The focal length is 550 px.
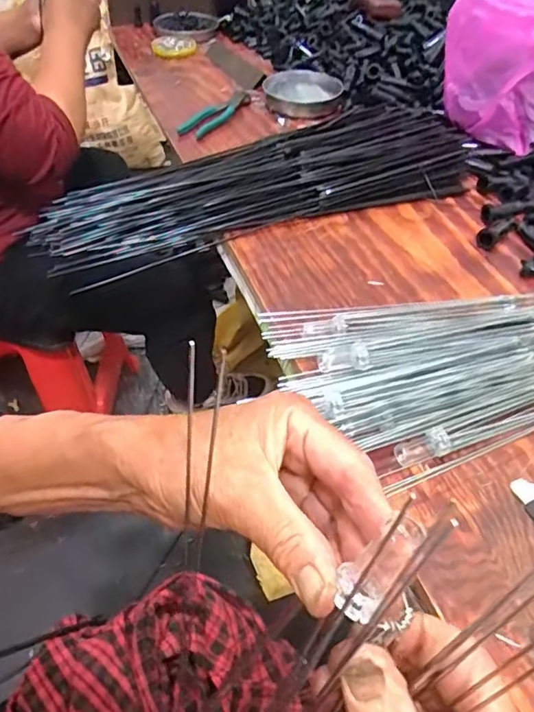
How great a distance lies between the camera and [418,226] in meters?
0.672

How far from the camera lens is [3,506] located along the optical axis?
0.301 metres

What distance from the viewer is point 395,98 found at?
0.893m

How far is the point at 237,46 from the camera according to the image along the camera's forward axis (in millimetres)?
1093

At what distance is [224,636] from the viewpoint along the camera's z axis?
17.06 inches

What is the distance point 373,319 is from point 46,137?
1.596 feet

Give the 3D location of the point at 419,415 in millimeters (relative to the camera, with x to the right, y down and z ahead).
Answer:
(126, 49, 450)

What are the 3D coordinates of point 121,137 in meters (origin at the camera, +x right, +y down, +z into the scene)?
(-0.541, -0.815, 2.040)

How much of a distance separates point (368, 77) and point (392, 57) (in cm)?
6.5

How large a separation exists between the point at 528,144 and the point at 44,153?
64.6 centimetres

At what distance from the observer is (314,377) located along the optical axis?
1.571 feet

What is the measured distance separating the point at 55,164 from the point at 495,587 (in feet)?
2.312

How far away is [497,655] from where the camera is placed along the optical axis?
1.125 feet

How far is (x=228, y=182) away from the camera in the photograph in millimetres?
674

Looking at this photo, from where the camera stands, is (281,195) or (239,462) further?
(281,195)

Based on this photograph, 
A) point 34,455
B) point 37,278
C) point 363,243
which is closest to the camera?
point 34,455

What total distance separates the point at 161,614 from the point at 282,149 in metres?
0.563

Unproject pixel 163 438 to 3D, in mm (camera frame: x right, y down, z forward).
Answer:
(-47, 38, 251)

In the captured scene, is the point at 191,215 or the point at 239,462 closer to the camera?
the point at 239,462

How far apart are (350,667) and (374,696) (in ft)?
0.043

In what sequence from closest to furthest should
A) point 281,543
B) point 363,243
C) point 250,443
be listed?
point 281,543
point 250,443
point 363,243

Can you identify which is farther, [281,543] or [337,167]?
[337,167]

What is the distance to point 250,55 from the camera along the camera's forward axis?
3.499 feet
